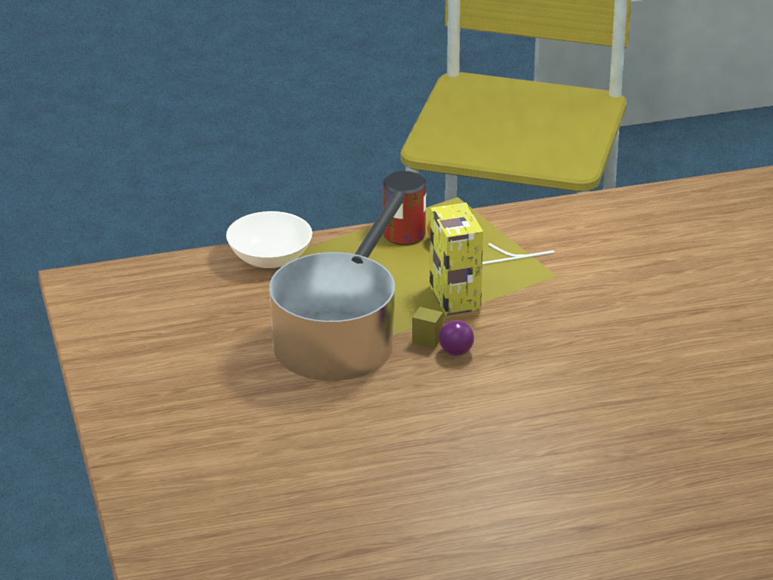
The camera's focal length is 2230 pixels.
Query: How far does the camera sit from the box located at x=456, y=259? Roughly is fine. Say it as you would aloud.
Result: three hundred sixty-two centimetres
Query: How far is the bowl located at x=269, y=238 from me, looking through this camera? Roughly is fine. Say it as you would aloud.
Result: three hundred eighty-six centimetres
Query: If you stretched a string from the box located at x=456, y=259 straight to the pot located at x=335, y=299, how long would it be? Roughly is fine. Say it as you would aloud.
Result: twenty-one centimetres
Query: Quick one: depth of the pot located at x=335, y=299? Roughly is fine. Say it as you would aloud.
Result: three hundred sixty-seven centimetres
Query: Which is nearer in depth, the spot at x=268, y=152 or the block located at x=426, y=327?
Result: the block located at x=426, y=327
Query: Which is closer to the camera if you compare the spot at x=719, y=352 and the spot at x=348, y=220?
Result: the spot at x=719, y=352
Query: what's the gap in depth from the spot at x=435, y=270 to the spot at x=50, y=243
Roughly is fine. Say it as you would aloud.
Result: one hundred seventy-two centimetres
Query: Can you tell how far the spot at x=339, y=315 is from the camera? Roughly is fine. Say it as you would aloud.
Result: three hundred sixty-seven centimetres
